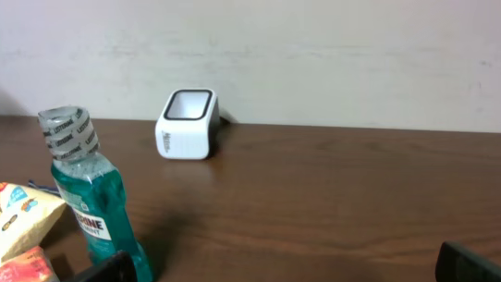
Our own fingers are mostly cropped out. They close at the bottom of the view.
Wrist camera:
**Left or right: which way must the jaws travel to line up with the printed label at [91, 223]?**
Left

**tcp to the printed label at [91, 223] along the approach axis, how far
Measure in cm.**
Approximately 12.6 centimeters

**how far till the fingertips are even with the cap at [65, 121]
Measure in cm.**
Approximately 13.4 centimeters

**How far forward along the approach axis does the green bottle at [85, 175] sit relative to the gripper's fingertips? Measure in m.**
Approximately 0.128 meters

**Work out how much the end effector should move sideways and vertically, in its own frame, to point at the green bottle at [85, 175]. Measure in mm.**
Left: 147 millimeters, then down: 29 millimeters

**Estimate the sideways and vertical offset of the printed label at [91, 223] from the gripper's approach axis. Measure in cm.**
Left: 15.2 centimeters, then down: 7.1 centimeters

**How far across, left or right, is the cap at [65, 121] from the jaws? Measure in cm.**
Left: 15.4 centimeters

